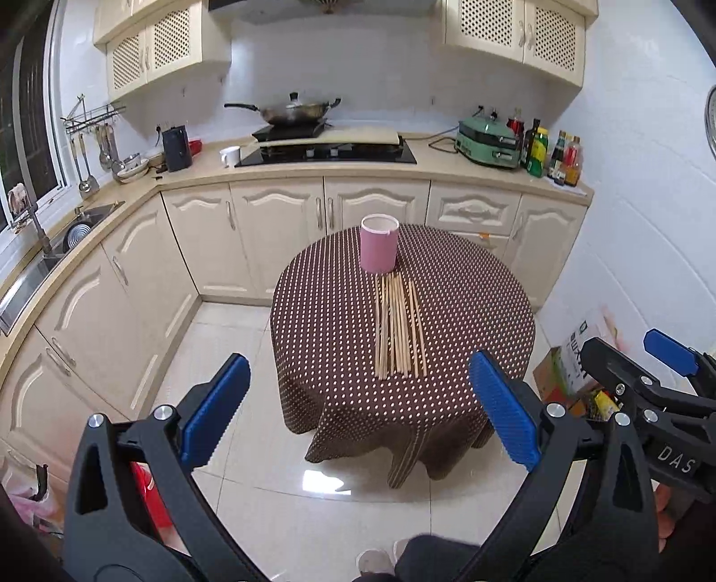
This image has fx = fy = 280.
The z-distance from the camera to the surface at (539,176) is 101.4 centimetres.
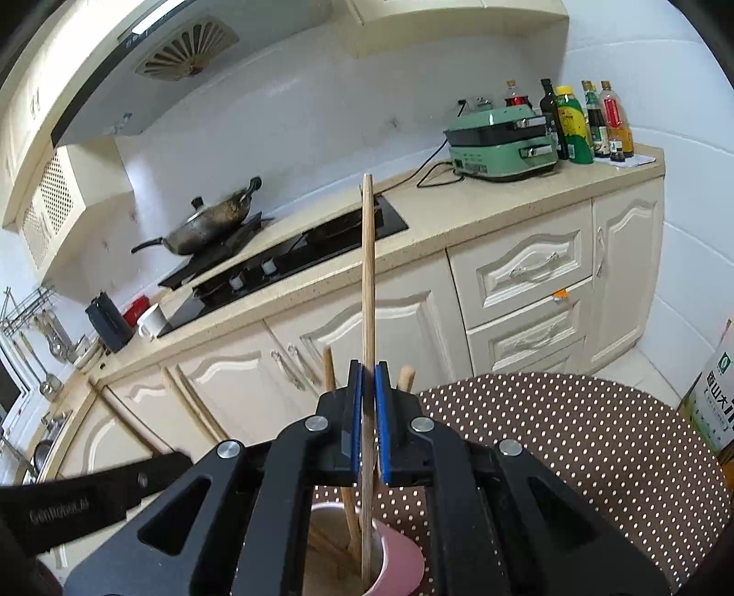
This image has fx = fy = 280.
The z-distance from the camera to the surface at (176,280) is 64.6 centimetres.
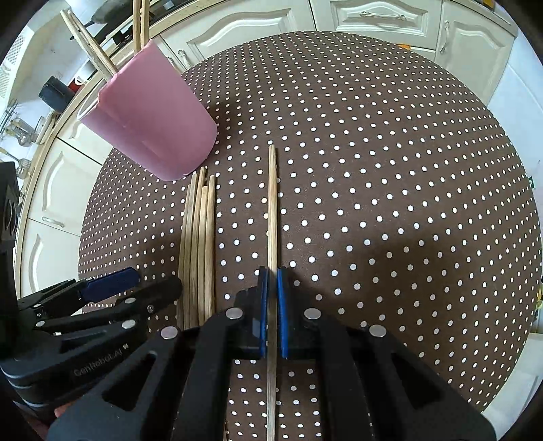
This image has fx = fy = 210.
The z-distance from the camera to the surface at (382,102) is 13.6 centimetres.
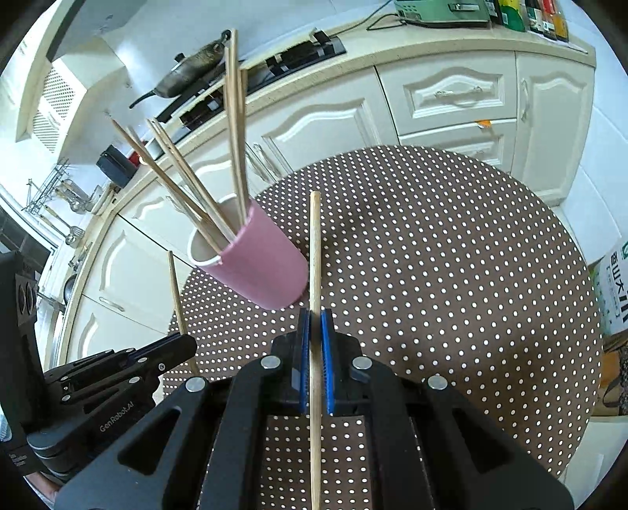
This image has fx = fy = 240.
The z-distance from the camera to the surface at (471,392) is 13.7 centimetres.
